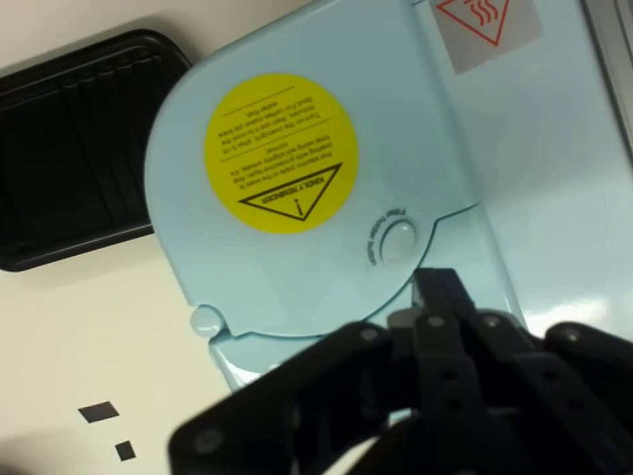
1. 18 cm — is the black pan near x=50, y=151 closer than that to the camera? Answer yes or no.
no
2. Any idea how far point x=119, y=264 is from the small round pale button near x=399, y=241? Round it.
My estimate is 34 cm.
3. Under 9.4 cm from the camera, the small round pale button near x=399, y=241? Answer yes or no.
no
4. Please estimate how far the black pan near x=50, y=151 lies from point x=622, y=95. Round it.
Roughly 44 cm.
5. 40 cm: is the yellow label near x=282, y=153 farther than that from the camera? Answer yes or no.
no
